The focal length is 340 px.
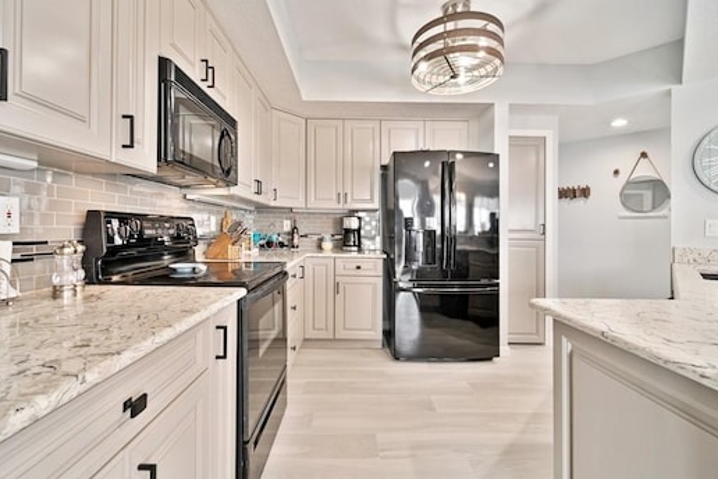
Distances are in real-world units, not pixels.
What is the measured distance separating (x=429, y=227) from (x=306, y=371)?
60.1 inches

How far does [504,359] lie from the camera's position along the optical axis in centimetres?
307

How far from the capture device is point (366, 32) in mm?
2551

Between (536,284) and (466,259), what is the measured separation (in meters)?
1.06

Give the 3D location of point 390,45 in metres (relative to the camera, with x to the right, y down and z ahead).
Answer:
(0.25, -1.57, 2.73)

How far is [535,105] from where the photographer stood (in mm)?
3096

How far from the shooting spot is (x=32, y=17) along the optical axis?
0.77 meters

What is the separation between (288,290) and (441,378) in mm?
1350

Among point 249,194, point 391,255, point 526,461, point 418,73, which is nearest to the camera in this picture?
point 526,461

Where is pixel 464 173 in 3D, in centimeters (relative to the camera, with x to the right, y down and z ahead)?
(88, -56, 291)

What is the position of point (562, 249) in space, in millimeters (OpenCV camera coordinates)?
(2569, 124, 4438)

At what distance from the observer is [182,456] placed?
910mm

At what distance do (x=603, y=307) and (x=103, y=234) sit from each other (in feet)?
5.72

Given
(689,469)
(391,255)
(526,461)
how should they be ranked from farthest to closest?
(391,255) > (526,461) > (689,469)

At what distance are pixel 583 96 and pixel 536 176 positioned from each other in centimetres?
77

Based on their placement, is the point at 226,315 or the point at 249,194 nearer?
the point at 226,315

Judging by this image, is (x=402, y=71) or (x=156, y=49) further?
(x=402, y=71)

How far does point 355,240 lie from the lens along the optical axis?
3.68 metres

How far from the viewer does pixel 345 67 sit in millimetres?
2968

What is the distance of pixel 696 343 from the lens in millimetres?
745

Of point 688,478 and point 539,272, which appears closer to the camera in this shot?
point 688,478

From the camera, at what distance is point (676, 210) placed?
2.61 m

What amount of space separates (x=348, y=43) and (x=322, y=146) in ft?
3.38
